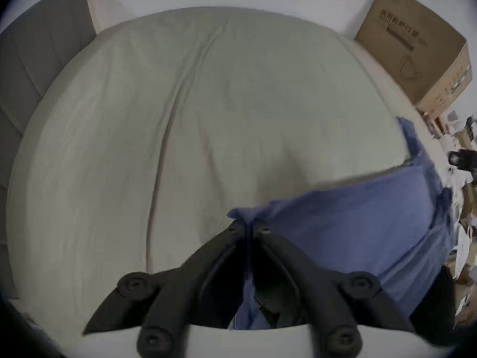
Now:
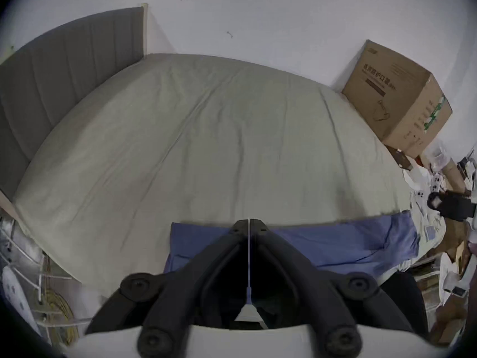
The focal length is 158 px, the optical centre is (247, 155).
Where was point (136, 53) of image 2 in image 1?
[84, 36]
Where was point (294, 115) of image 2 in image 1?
[335, 77]
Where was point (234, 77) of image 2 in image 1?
[226, 26]
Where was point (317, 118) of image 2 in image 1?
[358, 79]
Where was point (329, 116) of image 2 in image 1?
[366, 74]
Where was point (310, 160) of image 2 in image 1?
[383, 160]
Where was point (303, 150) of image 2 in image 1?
[371, 143]
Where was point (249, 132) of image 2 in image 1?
[293, 124]
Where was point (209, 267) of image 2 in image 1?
on the gripper
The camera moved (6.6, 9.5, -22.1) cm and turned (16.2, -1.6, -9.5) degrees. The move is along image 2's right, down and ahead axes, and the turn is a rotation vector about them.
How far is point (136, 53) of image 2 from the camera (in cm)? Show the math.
Same point in image 1: (84, 36)
Lens distortion: too large to triangulate
Estimated depth: about 69.2 cm
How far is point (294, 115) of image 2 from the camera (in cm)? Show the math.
Same point in image 1: (335, 77)
Lens distortion: too large to triangulate
Estimated depth: about 56.3 cm
